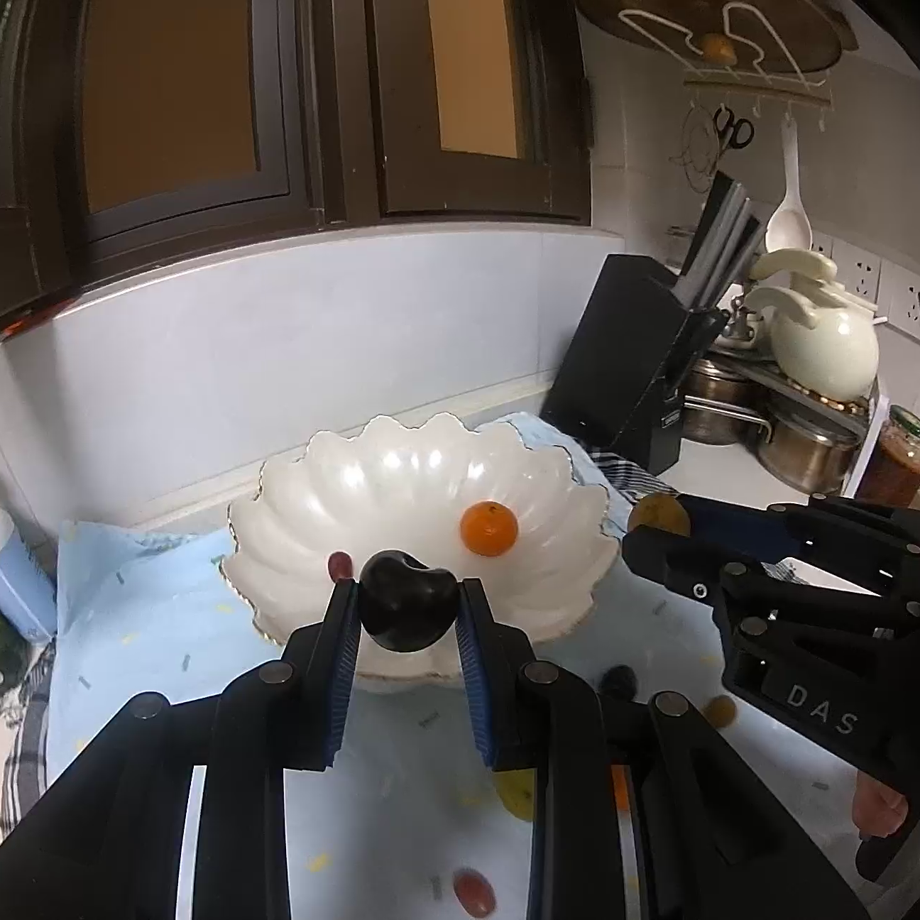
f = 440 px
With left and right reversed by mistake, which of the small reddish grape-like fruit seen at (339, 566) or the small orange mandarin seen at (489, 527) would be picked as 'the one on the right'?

the small reddish grape-like fruit

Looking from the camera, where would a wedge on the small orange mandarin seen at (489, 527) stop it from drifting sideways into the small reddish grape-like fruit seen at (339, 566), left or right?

left

